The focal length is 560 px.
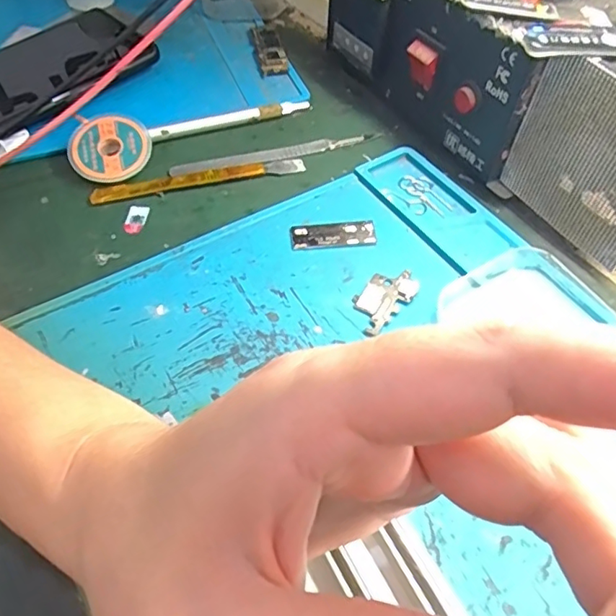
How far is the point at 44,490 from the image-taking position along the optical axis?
14.5cm

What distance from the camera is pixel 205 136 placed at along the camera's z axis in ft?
1.103

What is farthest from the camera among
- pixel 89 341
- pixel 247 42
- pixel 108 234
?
pixel 247 42

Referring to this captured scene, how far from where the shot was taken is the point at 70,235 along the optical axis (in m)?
0.288

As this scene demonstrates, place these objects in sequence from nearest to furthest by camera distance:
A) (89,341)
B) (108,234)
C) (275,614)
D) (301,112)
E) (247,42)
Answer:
(275,614)
(89,341)
(108,234)
(301,112)
(247,42)

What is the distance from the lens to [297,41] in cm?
39.7

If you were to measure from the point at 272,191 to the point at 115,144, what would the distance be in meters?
0.093

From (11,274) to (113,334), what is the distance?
0.222ft

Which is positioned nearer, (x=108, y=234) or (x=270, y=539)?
(x=270, y=539)

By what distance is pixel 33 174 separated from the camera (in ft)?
1.045

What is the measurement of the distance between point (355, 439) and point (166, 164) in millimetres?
262

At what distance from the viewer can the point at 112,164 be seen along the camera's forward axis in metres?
0.309

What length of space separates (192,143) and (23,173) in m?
0.097

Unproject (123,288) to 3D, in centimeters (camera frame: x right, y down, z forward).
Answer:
(-8.9, -0.9, 26.8)

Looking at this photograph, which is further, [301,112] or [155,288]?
[301,112]

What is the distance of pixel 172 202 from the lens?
307 mm

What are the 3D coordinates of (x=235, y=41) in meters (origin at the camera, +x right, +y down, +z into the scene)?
(-0.050, -0.185, 0.387)

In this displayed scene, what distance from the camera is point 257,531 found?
10.3 centimetres

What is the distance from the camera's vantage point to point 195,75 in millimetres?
366

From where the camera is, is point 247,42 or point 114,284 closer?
point 114,284

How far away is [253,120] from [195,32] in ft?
0.380

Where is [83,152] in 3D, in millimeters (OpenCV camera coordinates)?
(-124, -86, 308)

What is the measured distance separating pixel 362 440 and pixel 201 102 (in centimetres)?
30.8
